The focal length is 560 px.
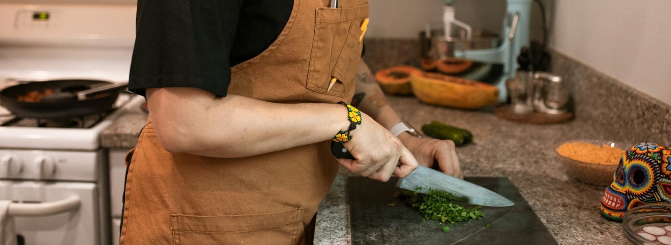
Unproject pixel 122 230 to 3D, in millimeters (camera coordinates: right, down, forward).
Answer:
(-372, 189, 979)

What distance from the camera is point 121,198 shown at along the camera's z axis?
5.09 ft

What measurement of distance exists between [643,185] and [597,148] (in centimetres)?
32

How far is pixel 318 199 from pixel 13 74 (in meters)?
1.49

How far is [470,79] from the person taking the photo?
1888 mm

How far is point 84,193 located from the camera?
150 cm

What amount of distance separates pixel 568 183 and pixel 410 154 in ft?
1.42

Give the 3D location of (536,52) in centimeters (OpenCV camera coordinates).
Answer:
(73, -26, 204)

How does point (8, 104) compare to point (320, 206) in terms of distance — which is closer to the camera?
point (320, 206)

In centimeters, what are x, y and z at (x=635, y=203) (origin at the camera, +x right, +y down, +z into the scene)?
(51, 14, 95)

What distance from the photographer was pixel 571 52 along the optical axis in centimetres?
176

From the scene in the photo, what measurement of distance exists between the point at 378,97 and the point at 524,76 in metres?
0.68

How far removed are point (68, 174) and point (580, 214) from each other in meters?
1.25

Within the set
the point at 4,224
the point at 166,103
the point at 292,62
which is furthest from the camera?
the point at 4,224

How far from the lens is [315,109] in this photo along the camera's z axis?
0.84 m

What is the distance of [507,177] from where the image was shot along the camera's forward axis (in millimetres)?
1218

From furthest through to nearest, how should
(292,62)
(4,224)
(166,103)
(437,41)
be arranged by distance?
(437,41) → (4,224) → (292,62) → (166,103)

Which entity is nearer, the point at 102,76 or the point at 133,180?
the point at 133,180

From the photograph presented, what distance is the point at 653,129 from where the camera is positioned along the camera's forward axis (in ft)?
4.00

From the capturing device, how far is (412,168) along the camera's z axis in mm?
975

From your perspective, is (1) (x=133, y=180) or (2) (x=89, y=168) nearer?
(1) (x=133, y=180)

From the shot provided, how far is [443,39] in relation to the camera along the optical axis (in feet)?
6.01

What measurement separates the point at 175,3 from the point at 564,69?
4.72 feet
